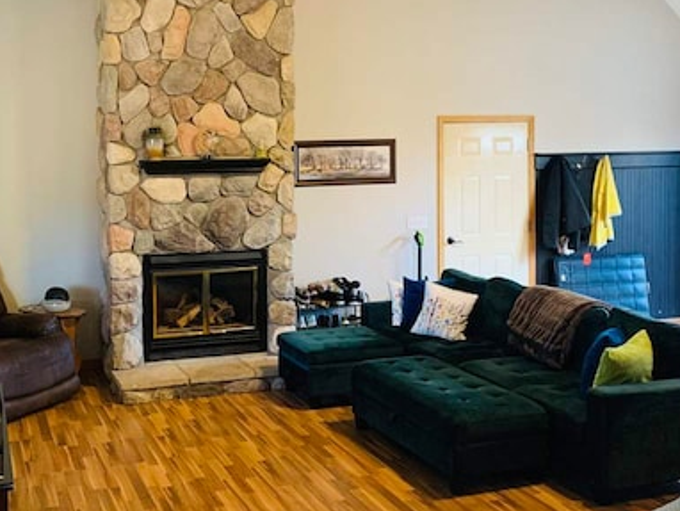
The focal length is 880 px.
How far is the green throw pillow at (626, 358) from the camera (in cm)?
428.5
